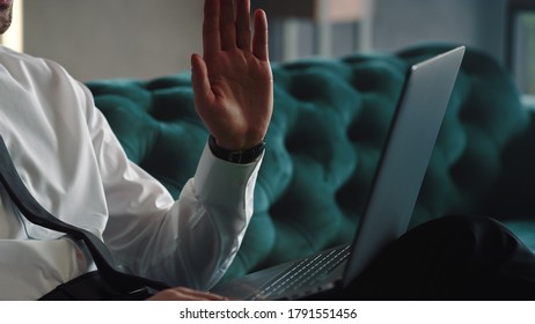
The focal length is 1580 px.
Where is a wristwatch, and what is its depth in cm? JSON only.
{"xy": [236, 154], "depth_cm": 199.9}
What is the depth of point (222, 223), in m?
2.053
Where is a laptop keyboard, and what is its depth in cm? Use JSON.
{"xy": [303, 273], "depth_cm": 182.1}
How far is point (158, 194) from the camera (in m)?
2.137
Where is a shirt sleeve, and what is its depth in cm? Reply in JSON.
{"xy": [169, 222], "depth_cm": 209.6}
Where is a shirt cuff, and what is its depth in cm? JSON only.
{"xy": [225, 179], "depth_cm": 201.3}
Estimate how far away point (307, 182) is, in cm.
255.7
